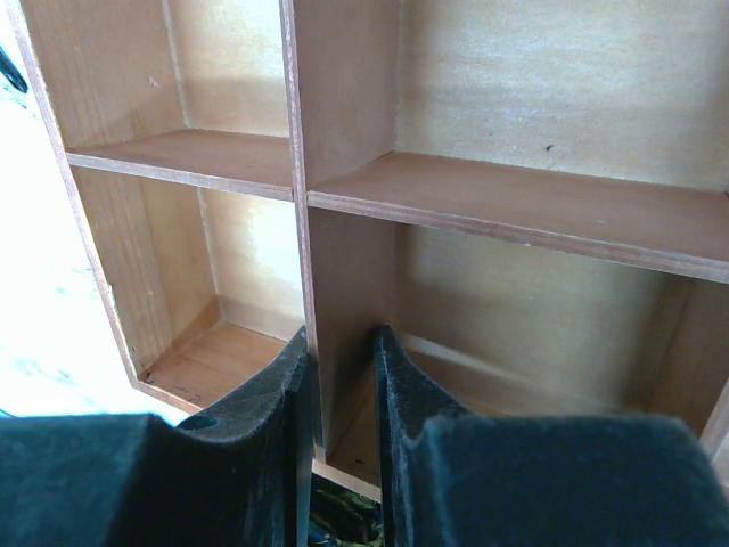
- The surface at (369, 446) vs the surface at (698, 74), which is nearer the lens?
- The surface at (698, 74).
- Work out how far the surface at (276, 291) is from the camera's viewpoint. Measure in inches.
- Around 7.0 inches.
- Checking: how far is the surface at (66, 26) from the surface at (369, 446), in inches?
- Around 5.9 inches.
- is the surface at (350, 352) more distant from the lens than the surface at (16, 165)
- No.
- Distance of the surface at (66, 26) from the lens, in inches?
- Around 4.8 inches.
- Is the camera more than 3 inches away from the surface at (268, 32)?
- Yes.
